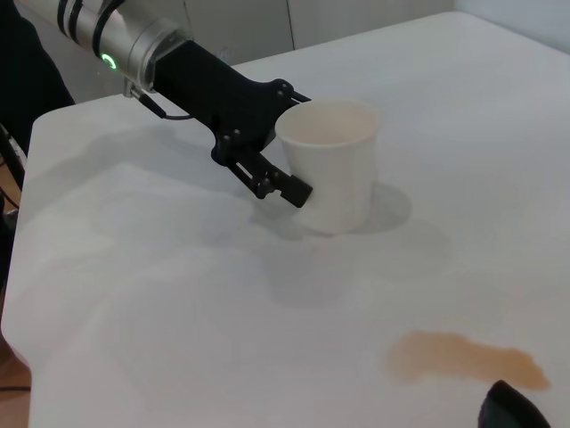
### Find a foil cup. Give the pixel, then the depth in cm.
not in view

